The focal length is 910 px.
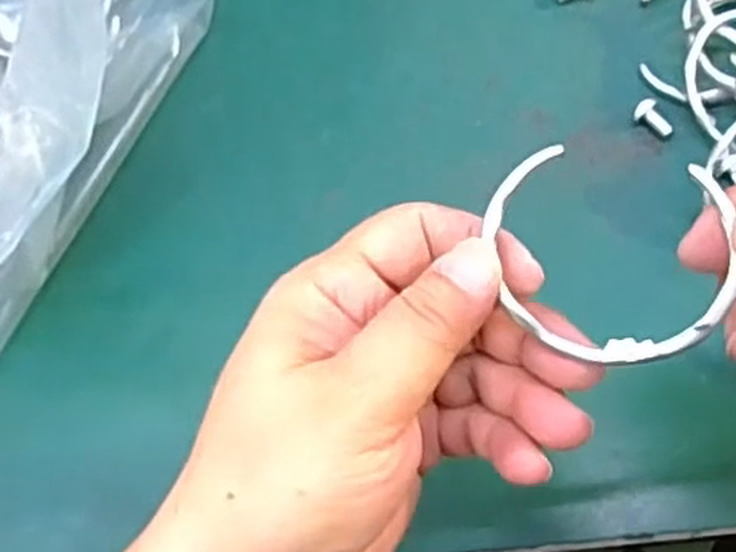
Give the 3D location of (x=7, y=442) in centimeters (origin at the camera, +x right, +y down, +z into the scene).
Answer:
(-13.1, 6.2, 36.6)

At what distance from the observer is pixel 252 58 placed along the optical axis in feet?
1.370

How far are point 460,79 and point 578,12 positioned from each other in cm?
6.2

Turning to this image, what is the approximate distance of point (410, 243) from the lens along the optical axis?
242mm

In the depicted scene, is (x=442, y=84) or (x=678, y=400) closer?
(x=678, y=400)

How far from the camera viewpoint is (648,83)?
373 millimetres

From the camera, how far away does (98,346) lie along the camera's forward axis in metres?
0.379

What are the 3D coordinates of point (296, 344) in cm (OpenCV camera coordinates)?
(-1.6, 1.7, 22.6)

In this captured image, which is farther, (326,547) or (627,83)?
(627,83)

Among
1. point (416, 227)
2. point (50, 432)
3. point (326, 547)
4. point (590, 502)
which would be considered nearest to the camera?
point (326, 547)

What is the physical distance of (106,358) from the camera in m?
0.377

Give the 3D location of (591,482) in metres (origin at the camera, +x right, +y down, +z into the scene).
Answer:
(0.081, 0.075, 0.321)

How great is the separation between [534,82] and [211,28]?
0.147m

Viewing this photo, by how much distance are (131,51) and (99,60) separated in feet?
0.046

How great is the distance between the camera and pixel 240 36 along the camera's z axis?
421 mm

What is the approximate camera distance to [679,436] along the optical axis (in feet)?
1.063

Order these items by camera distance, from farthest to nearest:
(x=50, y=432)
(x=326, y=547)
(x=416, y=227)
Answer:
(x=50, y=432) > (x=416, y=227) > (x=326, y=547)

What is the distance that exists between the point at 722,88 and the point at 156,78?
0.786 feet

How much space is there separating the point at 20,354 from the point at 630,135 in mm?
258

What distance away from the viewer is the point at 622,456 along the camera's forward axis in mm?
324

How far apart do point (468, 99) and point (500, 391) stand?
0.181 metres

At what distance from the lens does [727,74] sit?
356mm

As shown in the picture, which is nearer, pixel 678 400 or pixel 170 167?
pixel 678 400
